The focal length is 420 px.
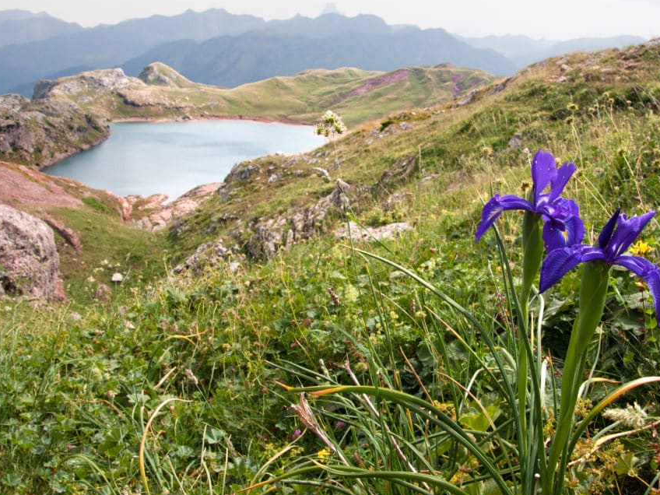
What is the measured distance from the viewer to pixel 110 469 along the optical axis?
220 centimetres

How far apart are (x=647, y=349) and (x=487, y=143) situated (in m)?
12.4

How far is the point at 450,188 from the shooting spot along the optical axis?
943 centimetres

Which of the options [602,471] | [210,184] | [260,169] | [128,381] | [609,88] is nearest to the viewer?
[602,471]

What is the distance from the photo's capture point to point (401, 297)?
2.88m

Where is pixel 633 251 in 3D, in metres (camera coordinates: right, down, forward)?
(1.58, 0.02, 2.10)

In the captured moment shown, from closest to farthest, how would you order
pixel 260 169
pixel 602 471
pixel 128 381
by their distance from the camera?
pixel 602 471 < pixel 128 381 < pixel 260 169

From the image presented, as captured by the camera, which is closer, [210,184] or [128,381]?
[128,381]

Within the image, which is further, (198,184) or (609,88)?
(198,184)

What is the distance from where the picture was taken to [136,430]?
98.5 inches

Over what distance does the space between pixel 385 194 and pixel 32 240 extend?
14079 mm

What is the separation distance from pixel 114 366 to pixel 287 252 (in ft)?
9.42

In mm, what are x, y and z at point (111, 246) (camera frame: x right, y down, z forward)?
(-12877, -67, 26034)

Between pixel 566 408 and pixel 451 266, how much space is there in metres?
2.54

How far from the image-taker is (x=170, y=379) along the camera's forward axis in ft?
10.7

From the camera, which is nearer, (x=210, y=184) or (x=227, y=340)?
(x=227, y=340)

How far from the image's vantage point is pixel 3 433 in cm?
295

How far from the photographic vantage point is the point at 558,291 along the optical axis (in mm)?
2426

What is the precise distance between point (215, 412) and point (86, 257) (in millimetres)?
24958

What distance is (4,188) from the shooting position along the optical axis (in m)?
30.2

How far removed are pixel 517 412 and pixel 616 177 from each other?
4108 millimetres

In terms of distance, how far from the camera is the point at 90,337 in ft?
14.0

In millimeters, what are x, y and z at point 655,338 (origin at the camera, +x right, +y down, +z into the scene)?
(1417, 394, 1757)
